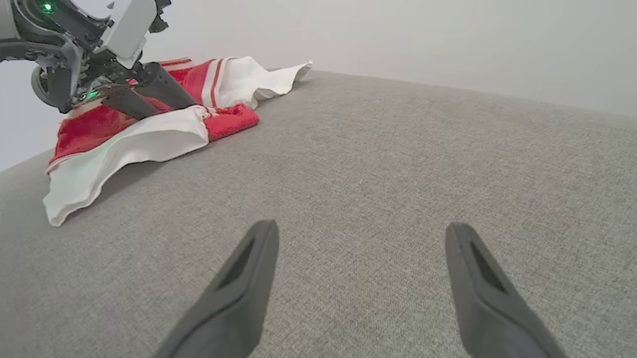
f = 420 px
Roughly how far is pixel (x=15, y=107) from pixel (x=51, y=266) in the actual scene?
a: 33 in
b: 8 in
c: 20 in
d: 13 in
a
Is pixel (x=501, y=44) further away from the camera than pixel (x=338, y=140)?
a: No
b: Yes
b
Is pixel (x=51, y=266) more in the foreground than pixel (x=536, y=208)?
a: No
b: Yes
a
